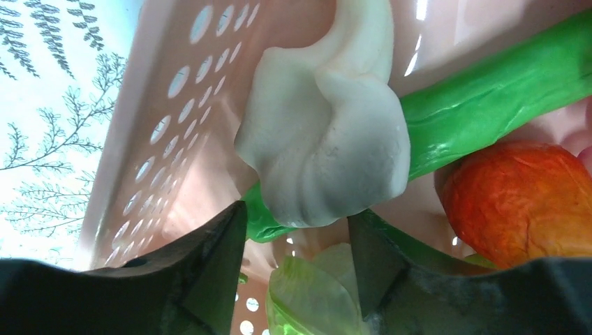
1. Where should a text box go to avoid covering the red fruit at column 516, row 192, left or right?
Left.
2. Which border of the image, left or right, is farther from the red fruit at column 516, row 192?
Left.
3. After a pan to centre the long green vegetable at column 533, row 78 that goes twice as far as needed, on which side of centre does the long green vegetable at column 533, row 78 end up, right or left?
Left.
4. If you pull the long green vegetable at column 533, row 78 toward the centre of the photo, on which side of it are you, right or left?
Left.
